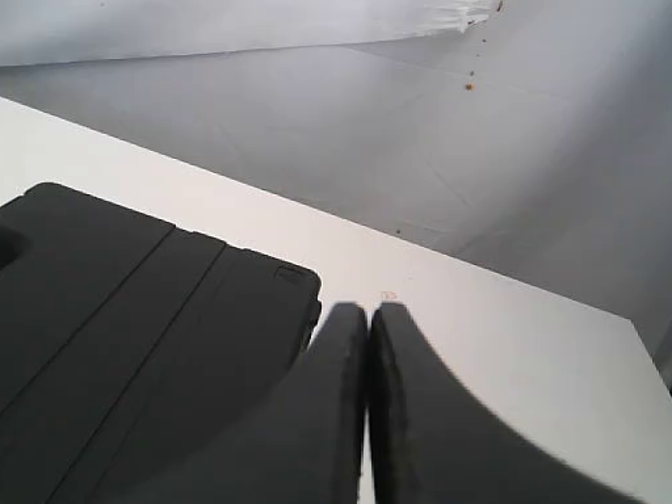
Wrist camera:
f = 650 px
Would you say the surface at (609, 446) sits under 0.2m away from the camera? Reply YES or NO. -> NO.
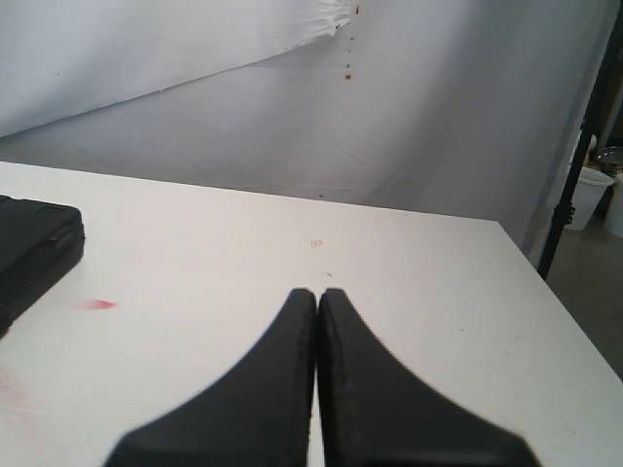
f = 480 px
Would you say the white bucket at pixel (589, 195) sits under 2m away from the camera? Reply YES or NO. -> NO.
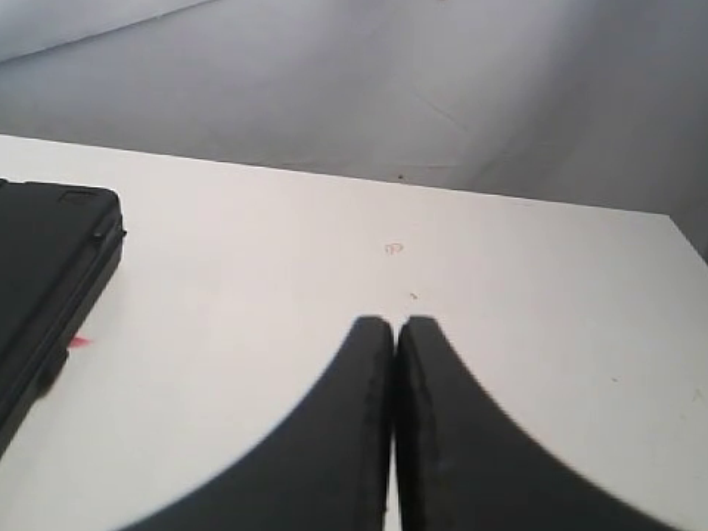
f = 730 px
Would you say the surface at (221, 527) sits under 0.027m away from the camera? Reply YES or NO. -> NO.
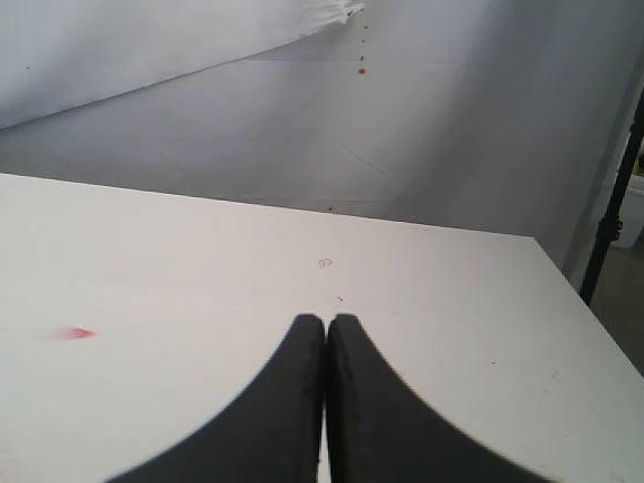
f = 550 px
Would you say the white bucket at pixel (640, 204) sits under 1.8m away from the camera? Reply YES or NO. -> NO.
